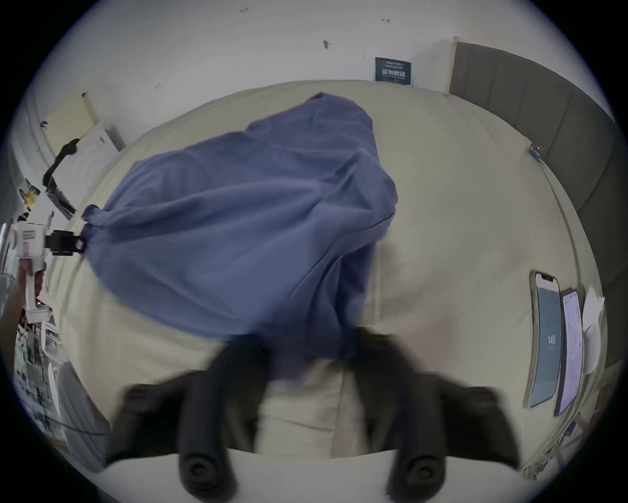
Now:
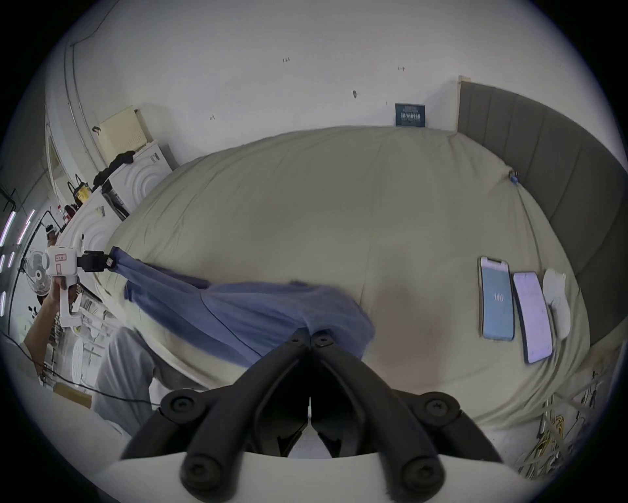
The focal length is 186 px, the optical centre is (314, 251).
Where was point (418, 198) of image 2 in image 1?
[433, 158]
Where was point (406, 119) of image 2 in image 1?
[388, 75]
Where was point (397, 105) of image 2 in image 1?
[378, 59]
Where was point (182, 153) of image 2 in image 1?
[129, 131]
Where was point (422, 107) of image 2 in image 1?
[408, 64]
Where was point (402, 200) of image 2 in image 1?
[408, 158]
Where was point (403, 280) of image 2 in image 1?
[432, 340]
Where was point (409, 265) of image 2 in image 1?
[444, 299]
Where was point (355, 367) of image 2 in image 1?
on the gripper
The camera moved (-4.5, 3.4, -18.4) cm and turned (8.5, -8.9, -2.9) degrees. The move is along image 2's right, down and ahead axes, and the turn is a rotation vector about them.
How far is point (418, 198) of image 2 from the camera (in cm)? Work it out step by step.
In image 1: (433, 158)
Lens distortion: too large to triangulate
Depth ≈ 36.2 cm
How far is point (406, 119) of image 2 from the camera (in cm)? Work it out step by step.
In image 1: (388, 75)
Lens distortion: too large to triangulate
Depth ≈ 80.5 cm
